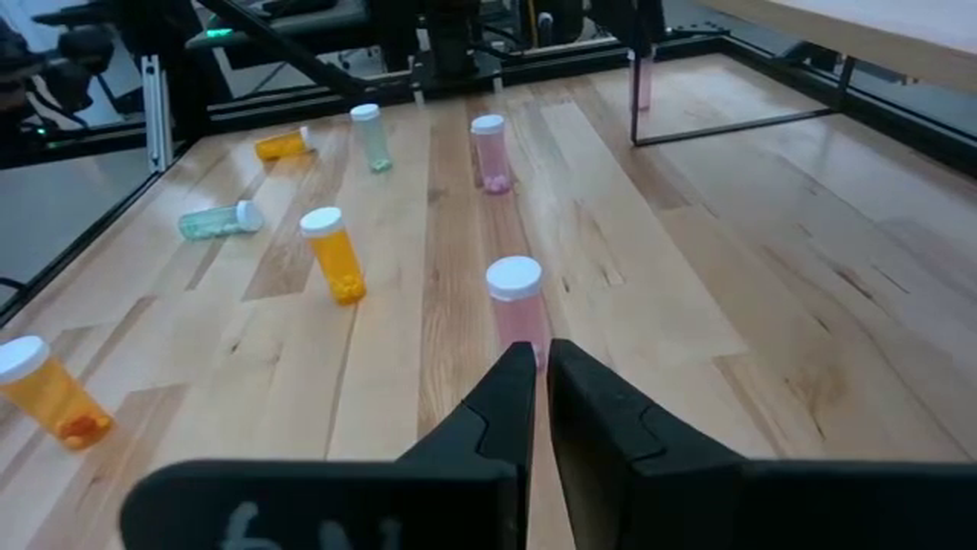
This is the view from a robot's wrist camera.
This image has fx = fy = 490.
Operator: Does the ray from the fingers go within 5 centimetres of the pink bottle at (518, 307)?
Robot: Yes.
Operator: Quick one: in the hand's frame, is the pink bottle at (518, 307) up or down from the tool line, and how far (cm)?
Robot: Move 3.9 centimetres down.
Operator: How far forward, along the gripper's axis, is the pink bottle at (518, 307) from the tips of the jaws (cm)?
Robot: Still 11.5 centimetres.
